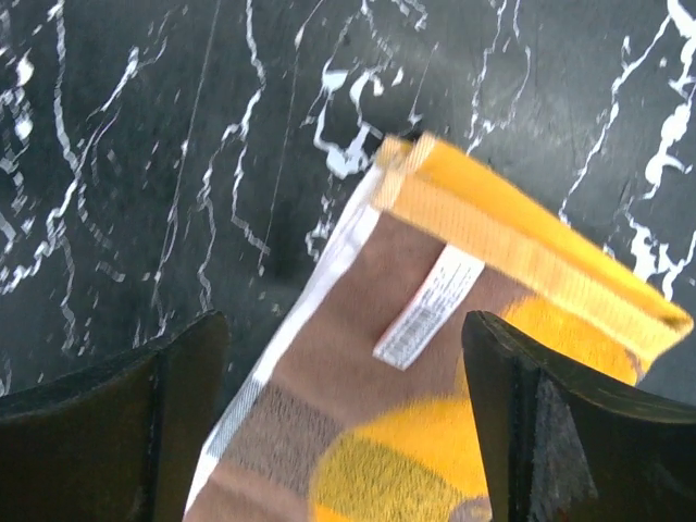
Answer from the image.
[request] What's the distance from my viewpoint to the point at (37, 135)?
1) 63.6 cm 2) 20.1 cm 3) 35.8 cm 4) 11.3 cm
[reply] 2) 20.1 cm
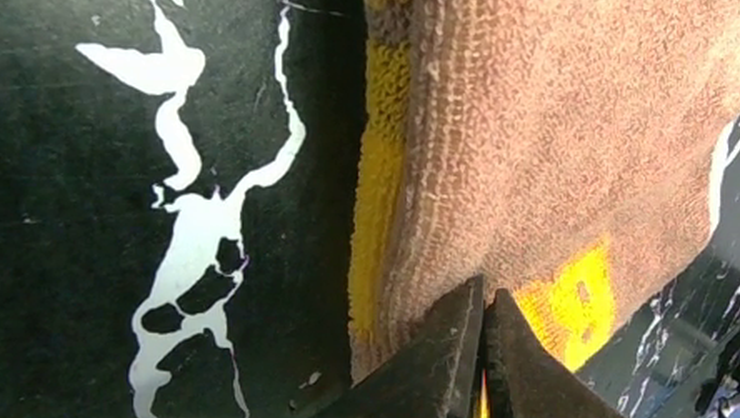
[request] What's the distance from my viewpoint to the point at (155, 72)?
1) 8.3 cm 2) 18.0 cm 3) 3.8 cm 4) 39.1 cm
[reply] 1) 8.3 cm
